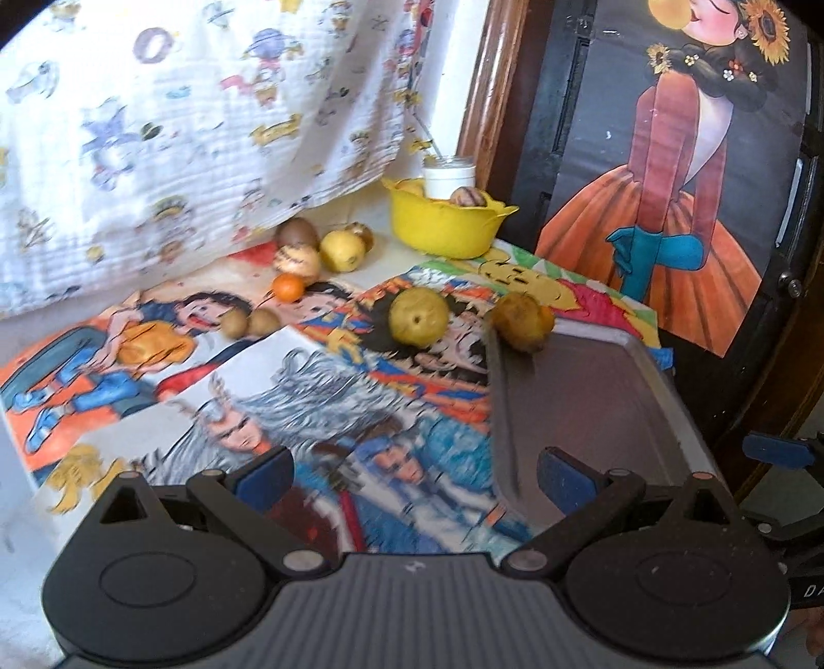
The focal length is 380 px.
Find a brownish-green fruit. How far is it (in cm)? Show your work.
Pixel: (518, 322)
Opposite edges: (495, 304), (547, 338)
Size in the image = √((547 − 495)² + (338 − 304)²) = 62 px
Actual size ≈ 6.3 cm
Depth = focal length × actual size ÷ size in the image = 380 × 6.3 ÷ 62 = 38.6 cm
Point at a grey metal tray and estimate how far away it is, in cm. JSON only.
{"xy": [593, 402], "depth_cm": 32.1}
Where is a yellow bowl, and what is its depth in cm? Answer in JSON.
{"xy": [443, 227], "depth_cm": 52.2}
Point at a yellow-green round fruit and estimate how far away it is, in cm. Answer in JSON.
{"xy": [418, 315], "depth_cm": 31.8}
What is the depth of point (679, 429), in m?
0.285
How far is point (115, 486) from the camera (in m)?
0.073
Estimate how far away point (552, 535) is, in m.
0.065
